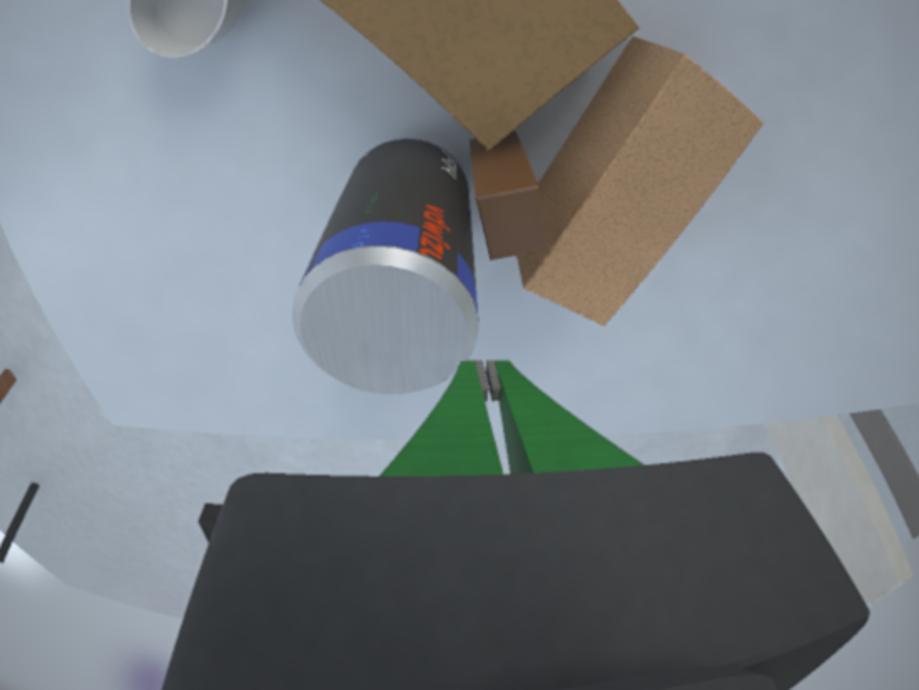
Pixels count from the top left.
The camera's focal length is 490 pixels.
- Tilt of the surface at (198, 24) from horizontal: 0°
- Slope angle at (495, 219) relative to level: 0°
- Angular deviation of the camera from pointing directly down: 41°
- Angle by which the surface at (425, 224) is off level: 90°
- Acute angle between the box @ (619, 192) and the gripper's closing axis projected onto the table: 65°
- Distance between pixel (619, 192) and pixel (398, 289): 10.5 cm
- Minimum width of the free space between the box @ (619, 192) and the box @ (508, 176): 0.7 cm
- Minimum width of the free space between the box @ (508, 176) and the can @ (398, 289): 0.6 cm
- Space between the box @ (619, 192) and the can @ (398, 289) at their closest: 2.7 cm
